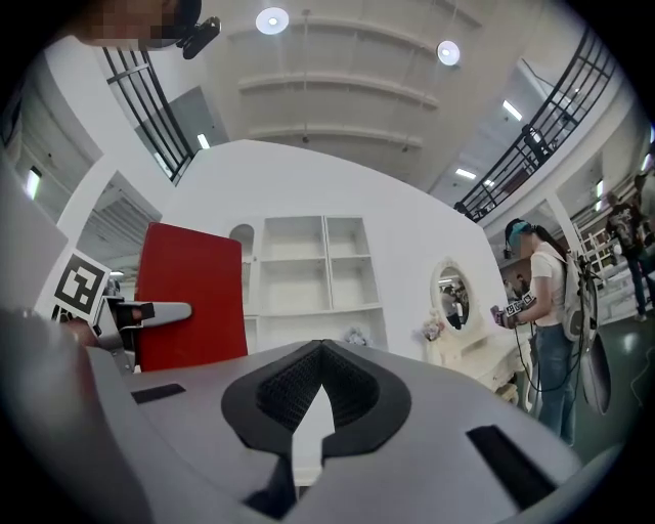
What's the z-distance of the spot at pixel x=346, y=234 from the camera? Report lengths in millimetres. The camera is 1264 mm from the spot at pixel x=346, y=234.
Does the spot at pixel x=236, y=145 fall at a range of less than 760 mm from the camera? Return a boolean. False
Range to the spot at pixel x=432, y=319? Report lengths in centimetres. 106.2 cm.
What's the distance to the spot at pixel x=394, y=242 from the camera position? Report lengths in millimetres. Roughly 1332 mm.
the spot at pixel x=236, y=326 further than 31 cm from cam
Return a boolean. False
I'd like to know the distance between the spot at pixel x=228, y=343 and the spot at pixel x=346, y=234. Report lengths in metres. Looks like 1.153 m.
